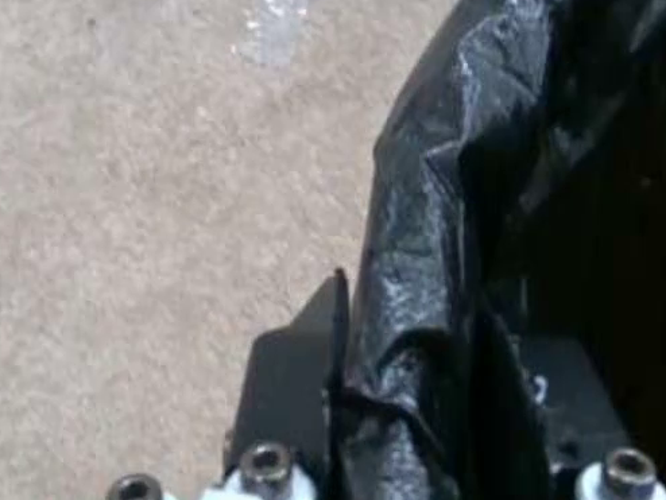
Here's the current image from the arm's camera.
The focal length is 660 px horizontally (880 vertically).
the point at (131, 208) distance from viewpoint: 18 inches
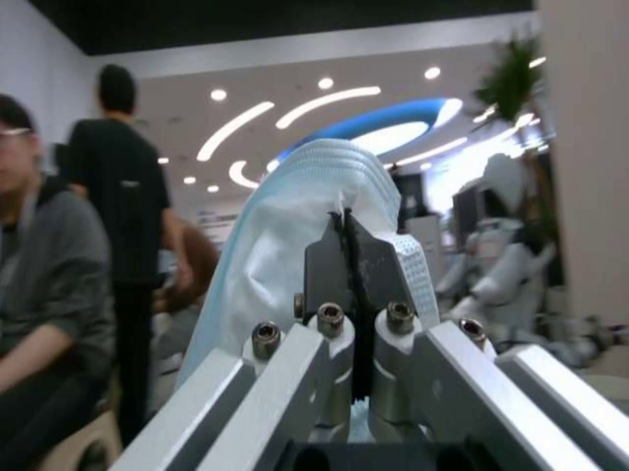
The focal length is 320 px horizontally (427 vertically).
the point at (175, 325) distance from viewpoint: 78 inches
